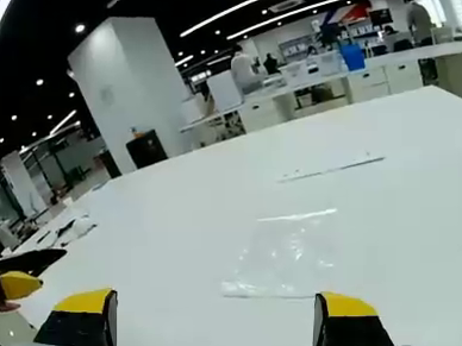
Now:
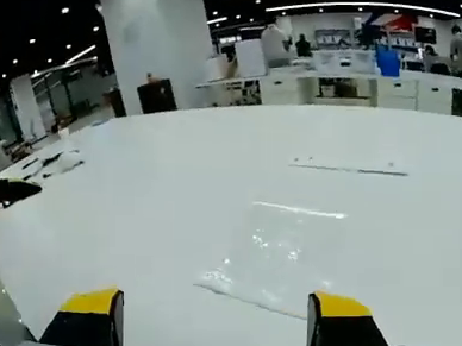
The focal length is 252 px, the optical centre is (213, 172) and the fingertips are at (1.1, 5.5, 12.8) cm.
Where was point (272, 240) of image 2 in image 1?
[278, 247]
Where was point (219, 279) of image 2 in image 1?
[243, 287]
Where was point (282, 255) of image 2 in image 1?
[290, 256]
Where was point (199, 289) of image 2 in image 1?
[226, 299]
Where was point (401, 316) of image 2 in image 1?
[408, 286]
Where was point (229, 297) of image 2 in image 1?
[255, 299]
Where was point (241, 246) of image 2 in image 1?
[250, 257]
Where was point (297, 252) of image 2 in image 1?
[302, 252]
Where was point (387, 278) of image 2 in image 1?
[385, 251]
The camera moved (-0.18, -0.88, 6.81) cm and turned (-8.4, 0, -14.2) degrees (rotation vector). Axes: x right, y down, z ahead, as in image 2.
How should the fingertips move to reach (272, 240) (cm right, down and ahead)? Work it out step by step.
Match in image 1: (278, 247)
Lens distortion: too large to triangulate
Depth by eye ~ 36.6 cm
Right of the camera ~ 9.0 cm
Down from the camera ~ 10.4 cm
Offset = (right, down, depth) - fingertips = (9.0, 10.4, 36.6) - (1.1, 5.5, 12.8) = (7.9, 4.9, 23.8) cm
Between the fingers? no
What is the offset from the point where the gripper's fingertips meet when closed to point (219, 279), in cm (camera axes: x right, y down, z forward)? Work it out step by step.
Match in image 1: (243, 287)
Lens distortion: too large to triangulate
Depth by eye ~ 31.7 cm
Right of the camera ~ 0.9 cm
Down from the camera ~ 14.4 cm
Offset = (right, down, depth) - fingertips = (0.9, 14.4, 31.7) - (1.1, 5.5, 12.8) = (-0.2, 8.9, 18.9) cm
Between the fingers? no
